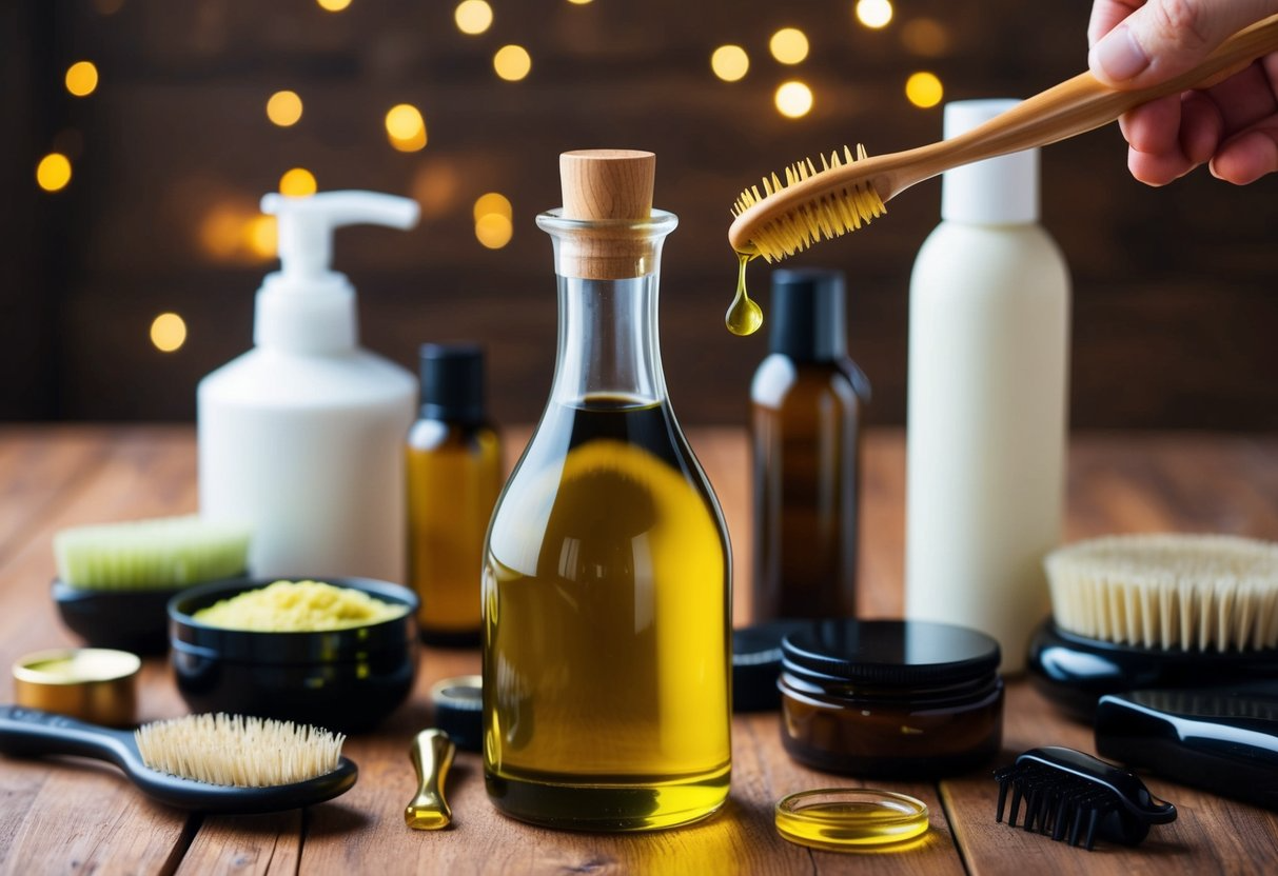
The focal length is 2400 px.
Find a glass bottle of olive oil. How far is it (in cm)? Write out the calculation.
Position in the image: (606, 550)
Endpoints: (606, 151), (606, 825)
Size in the image = 825 - 151 = 674 px
Physical size ≈ 19.6 cm
Depth = focal length · physical size / size in the image = 2400 · 19.6 / 674 = 69.8 cm
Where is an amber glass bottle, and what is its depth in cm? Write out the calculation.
Position in the image: (807, 452)
Endpoints: (804, 616), (809, 269)
Size in the image = √((809 - 804)² + (616 - 269)²) = 347 px
Physical size ≈ 13.0 cm
Depth = focal length · physical size / size in the image = 2400 · 13.0 / 347 = 89.9 cm
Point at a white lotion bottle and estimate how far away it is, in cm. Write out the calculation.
Position in the image: (985, 402)
Endpoints: (994, 100), (1005, 671)
Size in the image = √((1005 - 994)² + (671 - 100)²) = 571 px
Physical size ≈ 20.3 cm
Depth = focal length · physical size / size in the image = 2400 · 20.3 / 571 = 85.3 cm
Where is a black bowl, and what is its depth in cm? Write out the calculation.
Position in the image: (297, 660)
Endpoints: (172, 655), (414, 668)
Size in the image = √((414 - 172)² + (668 - 655)²) = 242 px
Physical size ≈ 7.9 cm
Depth = focal length · physical size / size in the image = 2400 · 7.9 / 242 = 78.3 cm
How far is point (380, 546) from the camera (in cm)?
93.3
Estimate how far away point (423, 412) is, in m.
0.920
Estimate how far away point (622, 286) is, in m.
0.693
